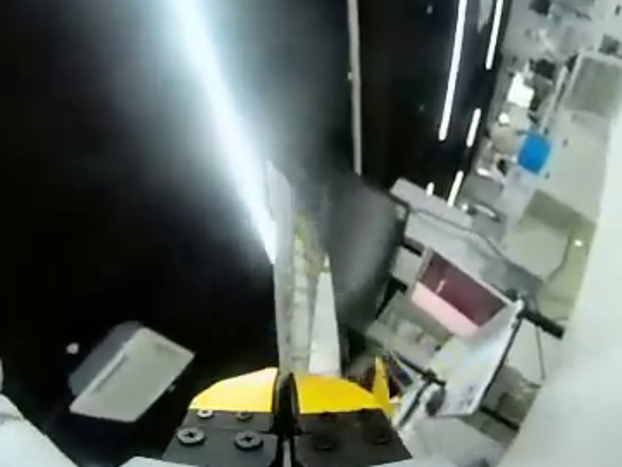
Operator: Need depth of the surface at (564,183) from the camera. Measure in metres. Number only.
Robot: 2.37
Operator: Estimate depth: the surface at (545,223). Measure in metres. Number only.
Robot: 3.07
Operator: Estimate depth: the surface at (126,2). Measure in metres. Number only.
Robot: 1.49
